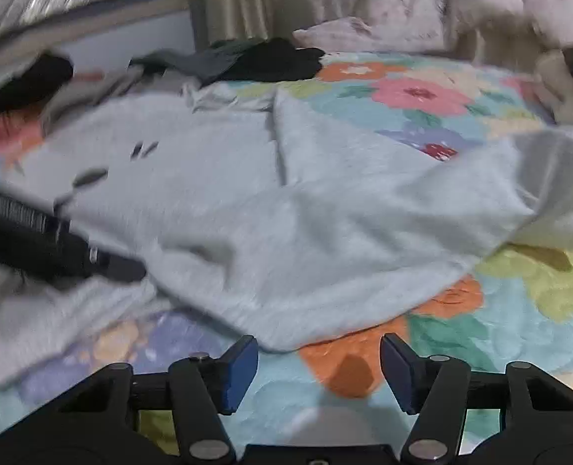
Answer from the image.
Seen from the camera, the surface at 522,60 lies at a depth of 746 millimeters.
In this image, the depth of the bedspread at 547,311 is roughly 178 millimeters.
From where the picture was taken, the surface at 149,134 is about 450 millimeters away.
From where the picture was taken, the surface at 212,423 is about 62 millimeters away.
